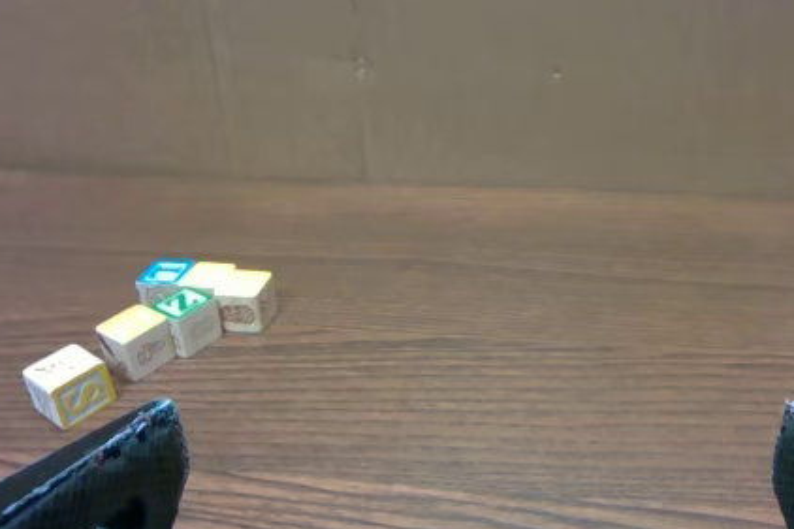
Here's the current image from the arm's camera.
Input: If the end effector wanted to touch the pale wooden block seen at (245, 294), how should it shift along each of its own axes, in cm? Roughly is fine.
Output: 15 left / 15 down / 27 forward
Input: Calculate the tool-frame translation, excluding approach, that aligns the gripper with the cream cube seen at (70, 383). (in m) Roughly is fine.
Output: 0.22 left / 0.15 down
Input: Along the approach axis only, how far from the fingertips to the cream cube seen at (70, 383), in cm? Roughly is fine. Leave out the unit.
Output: 19
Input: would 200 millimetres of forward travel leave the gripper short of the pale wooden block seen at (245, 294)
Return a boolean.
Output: True
